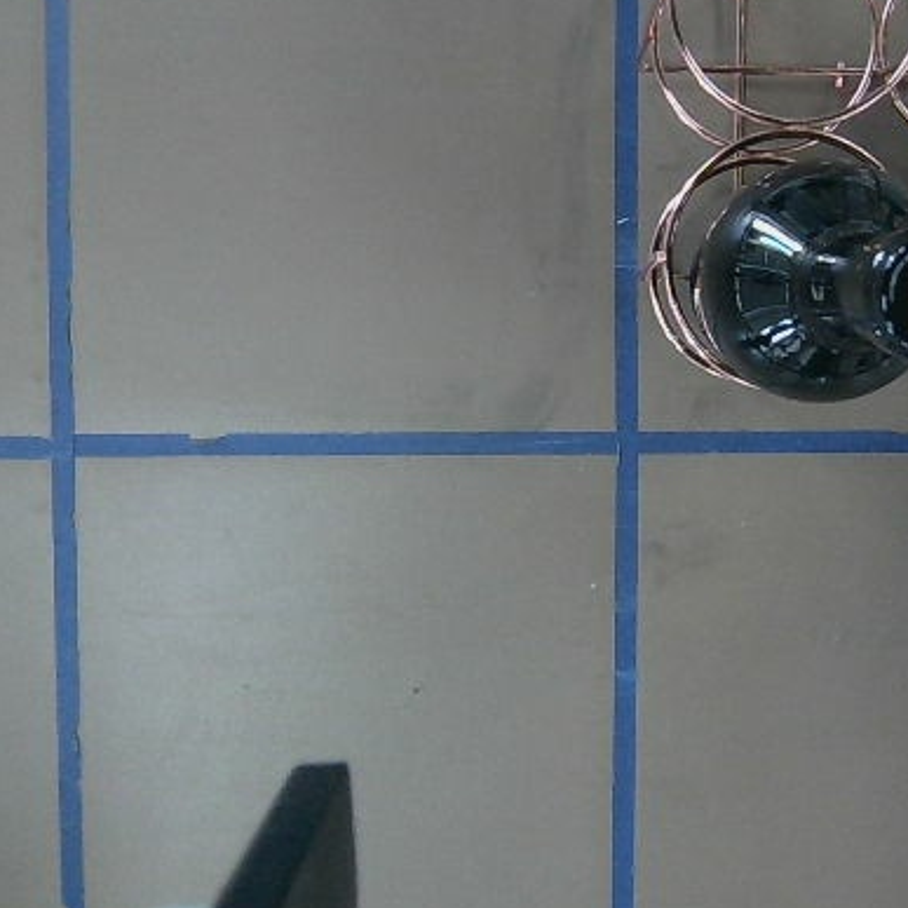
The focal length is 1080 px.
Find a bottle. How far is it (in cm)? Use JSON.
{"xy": [829, 285], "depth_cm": 27.7}
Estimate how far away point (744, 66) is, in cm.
46.7
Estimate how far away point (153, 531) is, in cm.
47.3
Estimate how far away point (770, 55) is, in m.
0.47
